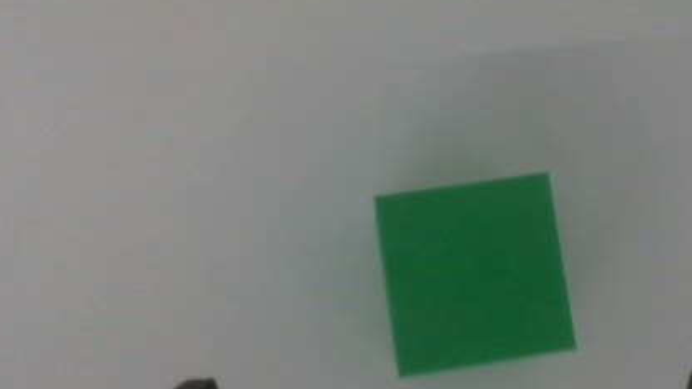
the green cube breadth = 2 inches.
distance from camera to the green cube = 8 inches.
